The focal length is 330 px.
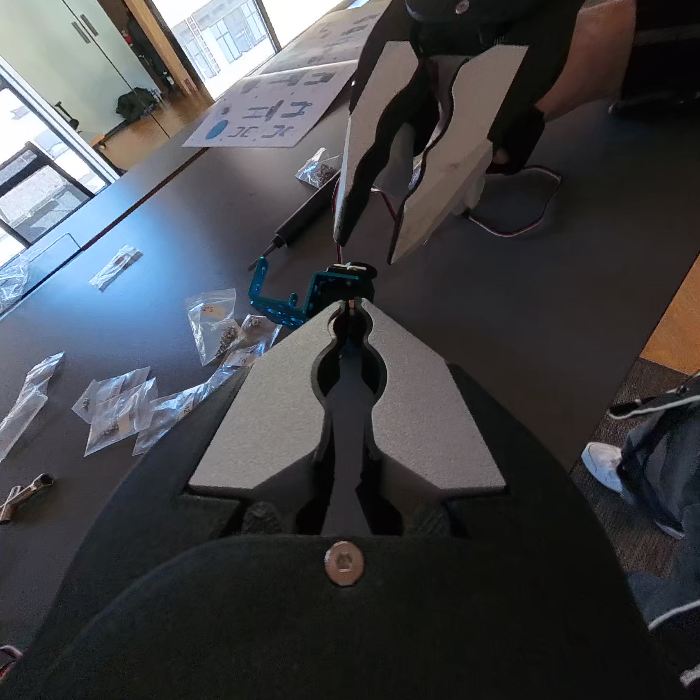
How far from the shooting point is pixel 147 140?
3.631m

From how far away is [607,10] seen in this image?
0.575ft

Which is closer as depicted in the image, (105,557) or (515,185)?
(105,557)

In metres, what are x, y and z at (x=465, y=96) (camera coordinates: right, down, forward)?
(0.051, -0.111, 0.138)

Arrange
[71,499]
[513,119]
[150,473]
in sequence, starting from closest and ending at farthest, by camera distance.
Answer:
1. [150,473]
2. [513,119]
3. [71,499]

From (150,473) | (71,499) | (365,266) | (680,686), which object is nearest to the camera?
(680,686)

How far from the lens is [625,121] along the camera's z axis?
224 mm

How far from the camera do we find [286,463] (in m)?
0.070

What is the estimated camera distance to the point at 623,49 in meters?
0.184

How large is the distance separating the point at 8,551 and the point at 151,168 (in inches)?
21.95

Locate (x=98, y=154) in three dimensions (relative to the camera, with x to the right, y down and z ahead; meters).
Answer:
(-1.839, -1.441, 2.380)

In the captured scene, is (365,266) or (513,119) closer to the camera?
(513,119)

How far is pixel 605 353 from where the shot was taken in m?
0.156

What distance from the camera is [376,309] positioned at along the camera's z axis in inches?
4.80

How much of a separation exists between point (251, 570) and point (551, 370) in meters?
0.160

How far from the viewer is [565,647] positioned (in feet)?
0.144

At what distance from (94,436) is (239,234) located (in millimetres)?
215

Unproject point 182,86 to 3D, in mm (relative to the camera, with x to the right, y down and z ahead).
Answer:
(-1874, -2980, 3591)

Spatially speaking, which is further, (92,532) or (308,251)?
(308,251)

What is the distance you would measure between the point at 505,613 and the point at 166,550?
5.3 centimetres

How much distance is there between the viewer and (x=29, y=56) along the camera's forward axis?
2.868 metres

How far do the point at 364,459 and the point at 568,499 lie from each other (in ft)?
0.376

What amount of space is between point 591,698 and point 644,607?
0.214 metres
